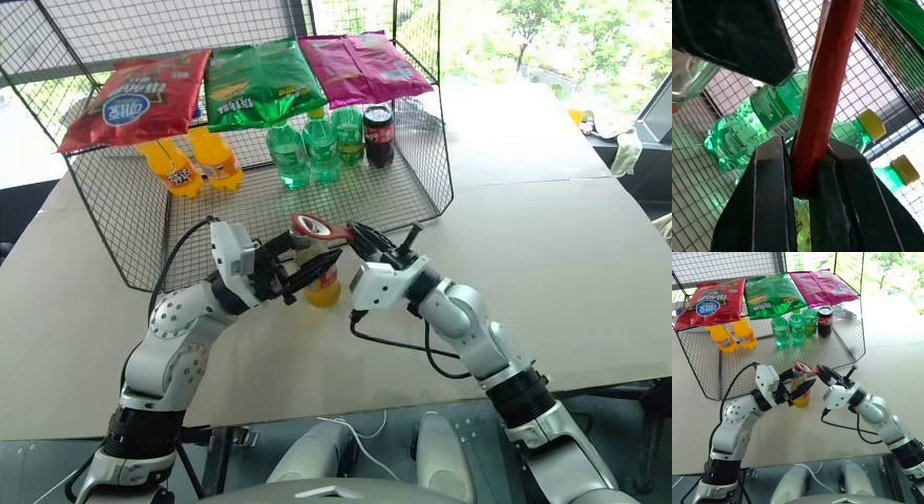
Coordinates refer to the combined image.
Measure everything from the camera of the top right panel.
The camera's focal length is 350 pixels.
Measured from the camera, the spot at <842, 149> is 8.8 cm away.
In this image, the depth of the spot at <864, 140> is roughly 36.7 cm.
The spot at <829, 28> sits 7.8 cm from the camera.
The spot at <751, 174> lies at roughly 7.8 cm from the camera.
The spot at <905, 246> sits 6.5 cm from the camera.
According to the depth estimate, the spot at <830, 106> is 8.4 cm from the camera.
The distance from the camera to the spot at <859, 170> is 7.9 cm.
